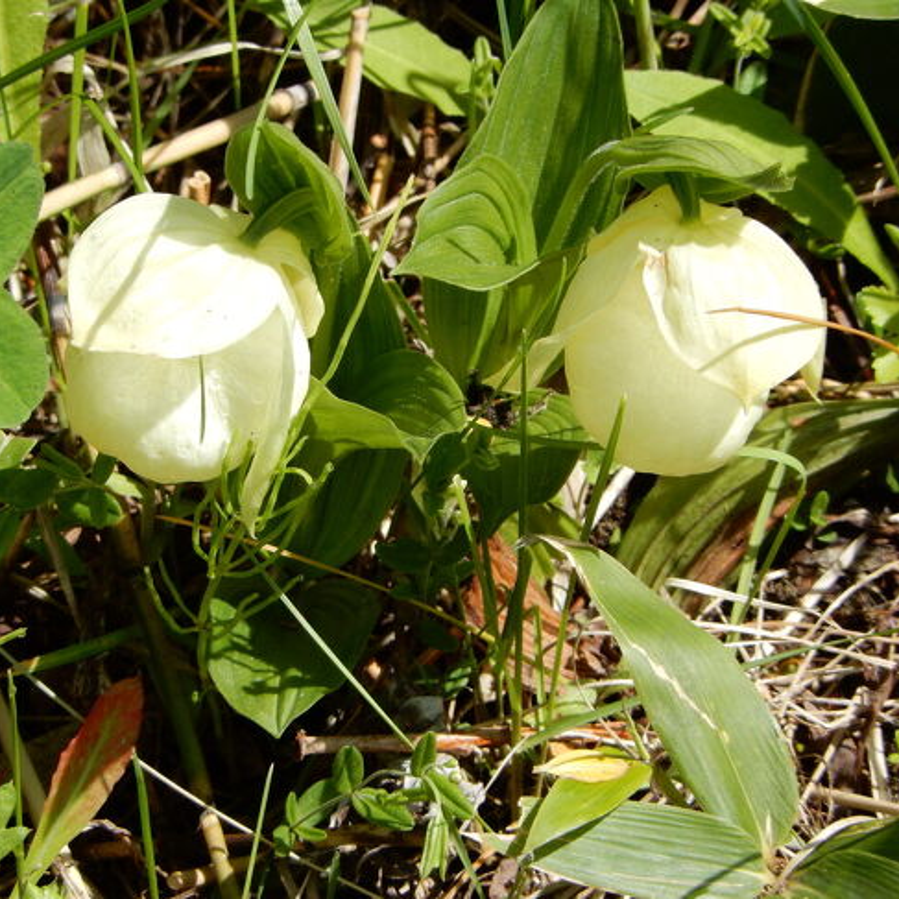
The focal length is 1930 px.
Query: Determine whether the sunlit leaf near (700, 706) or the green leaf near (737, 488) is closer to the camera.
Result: The sunlit leaf
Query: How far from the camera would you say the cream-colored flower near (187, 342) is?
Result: ~26.3 cm
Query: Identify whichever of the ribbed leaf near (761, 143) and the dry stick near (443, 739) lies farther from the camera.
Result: The ribbed leaf
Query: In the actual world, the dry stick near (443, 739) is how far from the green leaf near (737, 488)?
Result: ~8.0 cm
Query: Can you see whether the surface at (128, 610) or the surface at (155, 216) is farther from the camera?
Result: The surface at (128, 610)
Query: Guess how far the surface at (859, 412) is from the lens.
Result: ~35.2 cm
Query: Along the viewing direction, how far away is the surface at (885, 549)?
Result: ~35.8 cm
